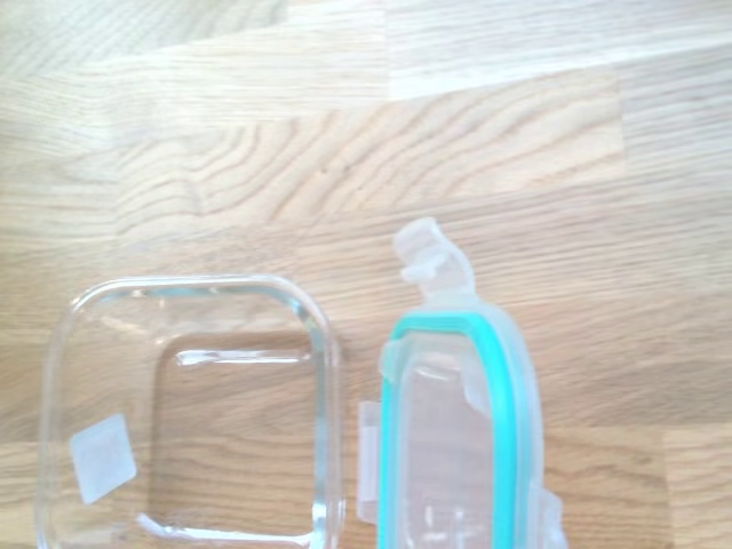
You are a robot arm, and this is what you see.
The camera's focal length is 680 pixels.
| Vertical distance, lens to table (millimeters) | 293 |
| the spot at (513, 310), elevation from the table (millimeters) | 0 |
